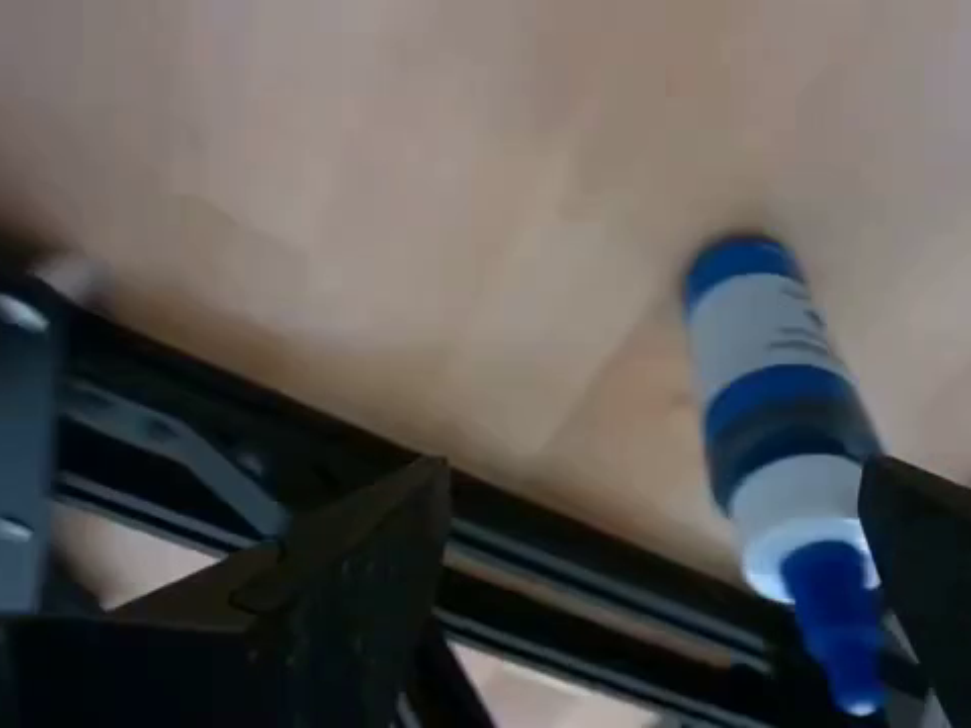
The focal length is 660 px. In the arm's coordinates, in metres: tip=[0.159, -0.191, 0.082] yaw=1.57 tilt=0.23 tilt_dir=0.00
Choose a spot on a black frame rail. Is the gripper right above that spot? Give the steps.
Black frame rail: pixel (203, 437)
Spot straight below the gripper: (610, 260)
Gap right in the image ≈ -0.127 m
Gap up in the image ≈ -0.052 m
Image right, in the arm's axes = (cos(yaw), sin(yaw)) = (cos(1.57), sin(1.57)) = (0.001, 1.000)
Image up, in the arm's axes = (-sin(yaw), cos(yaw)) = (-1.000, 0.001)
Move = gap right × image right + gap up × image up = -0.127 × (0.001, 1.000) + (-0.052) × (-1.000, 0.001) = (0.052, -0.127) m
Goal = tip + move = (0.159, -0.191) + (0.052, -0.127) = (0.211, -0.318) m
Length of the move = √(0.052² + (-0.127)²) = 0.137 m
Lined up (within 0.02 m)? 0.137 ≥ 0.02, so no
